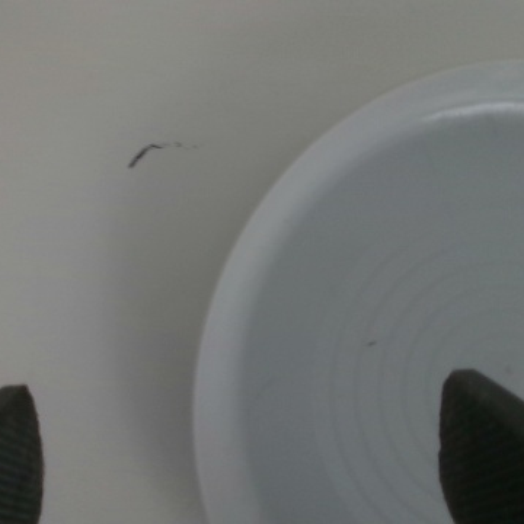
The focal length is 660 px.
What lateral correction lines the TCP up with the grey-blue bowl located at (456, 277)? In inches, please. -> right by 2.6
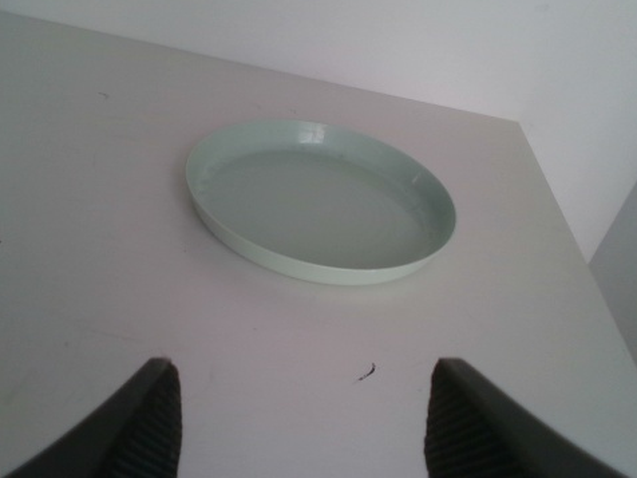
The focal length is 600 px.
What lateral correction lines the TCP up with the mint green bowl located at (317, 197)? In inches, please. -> right by 0.9
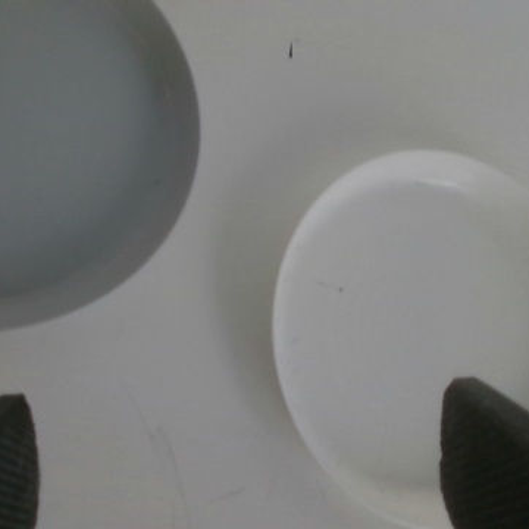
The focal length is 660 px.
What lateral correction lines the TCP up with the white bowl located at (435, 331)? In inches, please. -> right by 4.2
